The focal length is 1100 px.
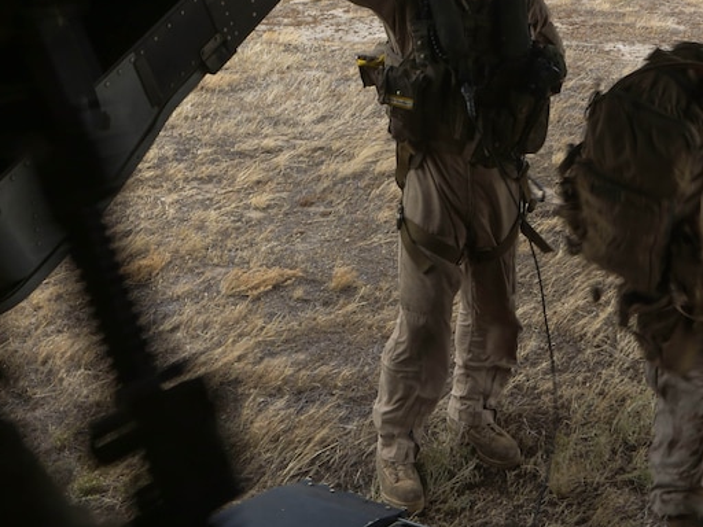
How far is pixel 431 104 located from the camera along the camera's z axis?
354 centimetres

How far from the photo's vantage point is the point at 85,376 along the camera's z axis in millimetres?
5036

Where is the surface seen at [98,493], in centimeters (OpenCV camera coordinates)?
(-91, 82, 407)

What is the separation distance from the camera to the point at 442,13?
3.52 m

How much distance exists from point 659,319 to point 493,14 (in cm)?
117

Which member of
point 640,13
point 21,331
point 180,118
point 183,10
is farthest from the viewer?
point 640,13

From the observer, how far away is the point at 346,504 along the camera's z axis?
313 centimetres

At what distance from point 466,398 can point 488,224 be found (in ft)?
2.39

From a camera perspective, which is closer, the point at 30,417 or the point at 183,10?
the point at 183,10

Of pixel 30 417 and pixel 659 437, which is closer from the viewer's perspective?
pixel 659 437

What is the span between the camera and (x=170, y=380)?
4.28 ft

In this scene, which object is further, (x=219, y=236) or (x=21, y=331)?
(x=219, y=236)

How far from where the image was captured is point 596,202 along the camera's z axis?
2.94m

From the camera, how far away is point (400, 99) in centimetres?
356

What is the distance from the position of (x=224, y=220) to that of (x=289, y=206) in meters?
0.46

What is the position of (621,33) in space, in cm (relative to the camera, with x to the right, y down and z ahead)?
(290, -247, 1161)

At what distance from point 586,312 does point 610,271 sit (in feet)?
7.70

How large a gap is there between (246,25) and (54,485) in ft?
4.15

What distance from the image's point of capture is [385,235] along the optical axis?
6.64 metres

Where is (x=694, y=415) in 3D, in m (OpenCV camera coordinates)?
(1.01, 0.45, 3.23)

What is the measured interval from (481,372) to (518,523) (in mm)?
556

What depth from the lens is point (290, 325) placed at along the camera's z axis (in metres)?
5.49

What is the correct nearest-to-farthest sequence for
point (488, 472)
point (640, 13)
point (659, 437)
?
point (659, 437) → point (488, 472) → point (640, 13)
